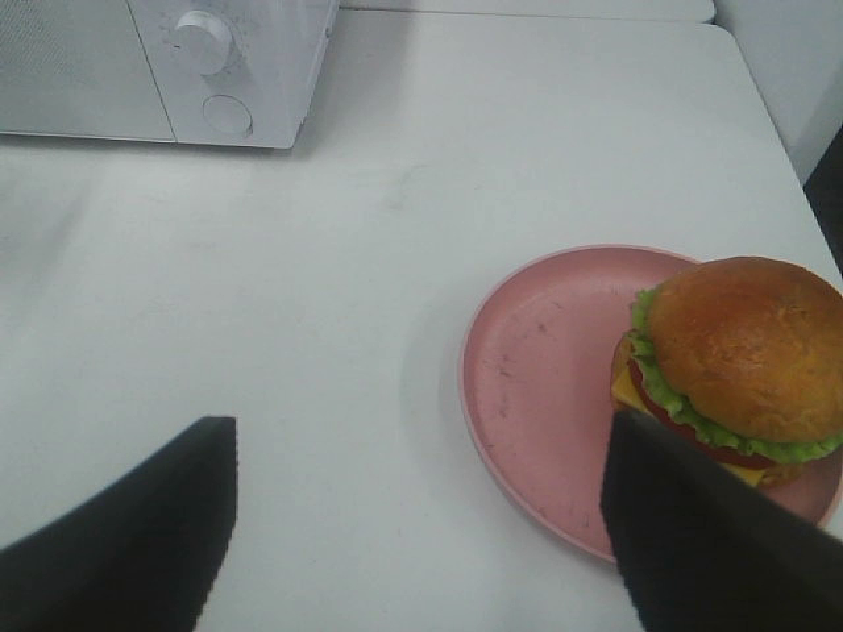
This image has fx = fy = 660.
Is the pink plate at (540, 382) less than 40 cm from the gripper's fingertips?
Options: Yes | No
Yes
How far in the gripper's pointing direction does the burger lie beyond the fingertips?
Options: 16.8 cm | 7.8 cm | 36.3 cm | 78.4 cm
16.8 cm
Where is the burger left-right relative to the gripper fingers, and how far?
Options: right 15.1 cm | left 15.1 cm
right 15.1 cm
